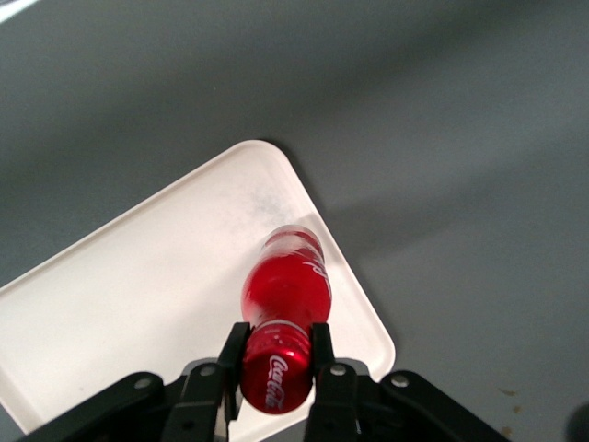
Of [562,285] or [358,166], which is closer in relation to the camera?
[358,166]

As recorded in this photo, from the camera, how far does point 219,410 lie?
0.10 meters

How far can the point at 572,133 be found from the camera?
31.8 centimetres

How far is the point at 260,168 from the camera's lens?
32.0cm

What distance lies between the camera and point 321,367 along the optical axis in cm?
11.5

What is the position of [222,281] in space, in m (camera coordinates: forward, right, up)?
(0.339, -0.073, -0.057)

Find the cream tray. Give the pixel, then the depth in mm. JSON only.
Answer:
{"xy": [119, 304], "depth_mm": 343}

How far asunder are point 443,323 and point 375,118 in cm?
21.0

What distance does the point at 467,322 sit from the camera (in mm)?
351

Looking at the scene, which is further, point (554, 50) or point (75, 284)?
point (75, 284)

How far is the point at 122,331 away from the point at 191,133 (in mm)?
207

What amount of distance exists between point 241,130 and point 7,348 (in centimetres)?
31.9

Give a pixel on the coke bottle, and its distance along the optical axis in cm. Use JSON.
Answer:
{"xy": [285, 290], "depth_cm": 16.9}

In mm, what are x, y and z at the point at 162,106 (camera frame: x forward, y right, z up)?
(311, -120, 101)

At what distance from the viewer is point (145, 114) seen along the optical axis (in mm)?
312

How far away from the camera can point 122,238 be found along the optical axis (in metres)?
0.33

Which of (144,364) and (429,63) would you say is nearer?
(429,63)

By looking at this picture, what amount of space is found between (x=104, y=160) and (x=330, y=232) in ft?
0.71

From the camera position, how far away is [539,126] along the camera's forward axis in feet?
1.04
